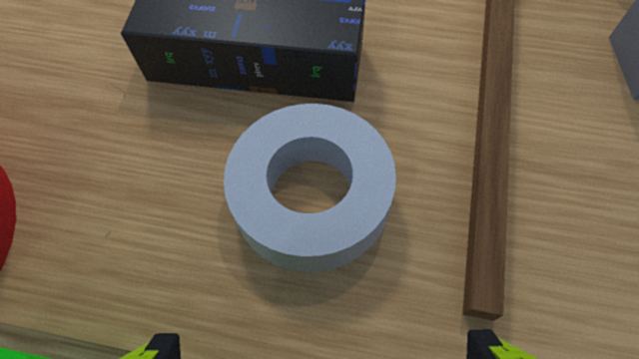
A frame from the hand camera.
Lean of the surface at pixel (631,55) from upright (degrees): 0
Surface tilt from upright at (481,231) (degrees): 90
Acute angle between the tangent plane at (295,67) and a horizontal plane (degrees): 90
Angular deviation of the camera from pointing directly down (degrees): 27
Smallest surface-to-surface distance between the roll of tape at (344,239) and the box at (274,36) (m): 0.016
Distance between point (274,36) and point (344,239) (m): 0.086
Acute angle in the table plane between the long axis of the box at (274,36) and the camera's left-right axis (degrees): 8
